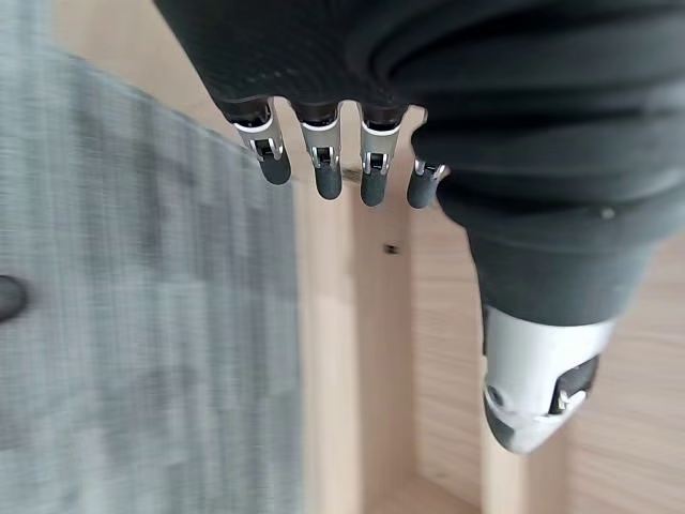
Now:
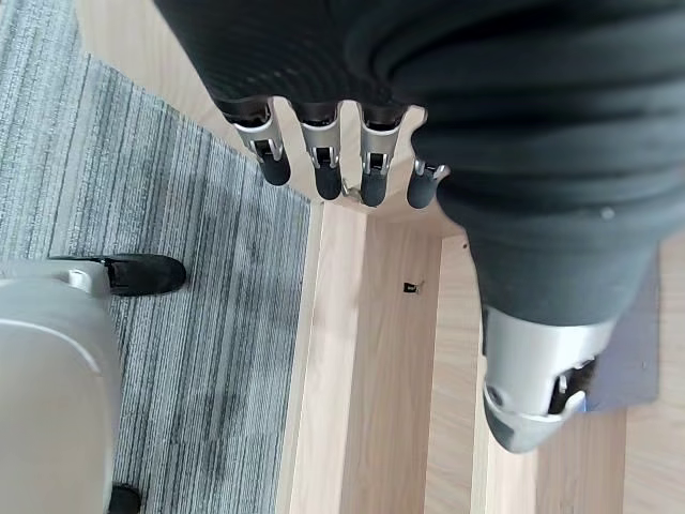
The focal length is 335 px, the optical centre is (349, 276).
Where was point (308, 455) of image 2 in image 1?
[329, 401]
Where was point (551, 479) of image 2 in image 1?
hidden
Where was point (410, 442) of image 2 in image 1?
[404, 375]
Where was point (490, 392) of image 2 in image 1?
on the gripper
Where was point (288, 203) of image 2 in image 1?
hidden
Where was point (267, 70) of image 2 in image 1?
on the gripper
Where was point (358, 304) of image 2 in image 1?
[353, 273]
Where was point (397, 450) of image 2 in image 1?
[395, 382]
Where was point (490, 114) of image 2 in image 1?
on the gripper
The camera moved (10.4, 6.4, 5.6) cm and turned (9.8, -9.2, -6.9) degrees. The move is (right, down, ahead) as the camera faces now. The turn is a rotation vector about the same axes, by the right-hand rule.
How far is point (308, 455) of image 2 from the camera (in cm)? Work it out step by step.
Same point in image 1: (329, 401)
Lens distortion: small
Without the rotation = (329, 401) rotated by (-9.8, 9.2, 6.9) degrees = (364, 471)
Parallax in x = 364 - 308 = 56 px
Pixels from centre = 364 - 349 = 15 px
Depth = (focal length · move right - pixels from centre · move ahead) / parallax = (335 · 10.4 - 15 · 5.6) / 56 = (3484 - 84) / 56 = 3400 / 56 = 60.7 cm
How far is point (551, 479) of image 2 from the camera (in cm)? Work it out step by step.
Same point in image 1: hidden, so can't triangulate
Depth ≈ 35.5 cm
